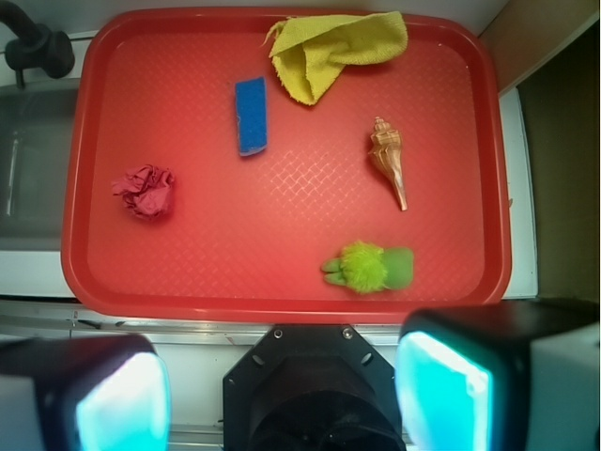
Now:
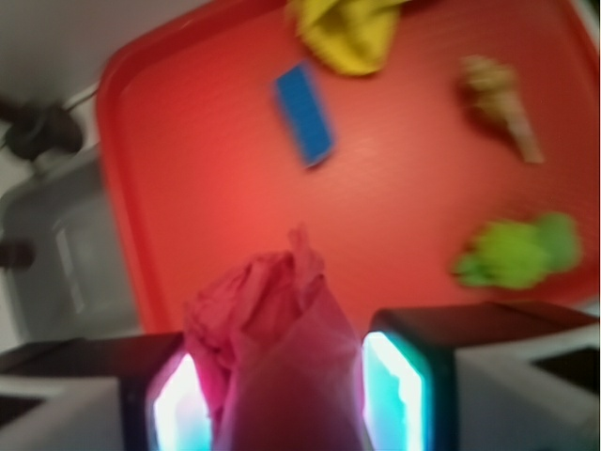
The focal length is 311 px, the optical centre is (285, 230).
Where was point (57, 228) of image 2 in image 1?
[17, 135]
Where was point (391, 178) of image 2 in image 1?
[299, 186]
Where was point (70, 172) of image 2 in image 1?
[47, 92]
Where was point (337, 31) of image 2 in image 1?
[295, 66]
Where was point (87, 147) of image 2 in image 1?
[70, 77]
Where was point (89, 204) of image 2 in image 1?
[53, 124]
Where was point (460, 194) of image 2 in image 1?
[345, 214]
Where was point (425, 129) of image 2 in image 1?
[336, 159]
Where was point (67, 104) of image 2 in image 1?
[69, 36]
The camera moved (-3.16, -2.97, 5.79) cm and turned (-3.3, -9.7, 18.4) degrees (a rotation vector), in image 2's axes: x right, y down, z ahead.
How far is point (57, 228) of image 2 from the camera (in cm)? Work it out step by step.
Match in image 1: (17, 135)
Lens distortion: too large to triangulate
Depth by eye ≈ 27.0 cm
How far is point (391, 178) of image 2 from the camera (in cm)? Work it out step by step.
Match in image 1: (299, 186)
Lens distortion: small
With the camera's turn undone = (299, 186) rotated by (3.3, 9.7, -18.4) degrees = (334, 156)
Shift in x = 334 - 391 = -57 px
Pixels from centre = 334 - 285 = 49 px
Depth = (focal length × move right - pixels from centre × move ahead) / shift = (311 × (-3.16) - 49 × 5.79) / (-57) = (-982.76 - 283.71) / (-57) = -1266.47 / (-57) = 22.2 cm
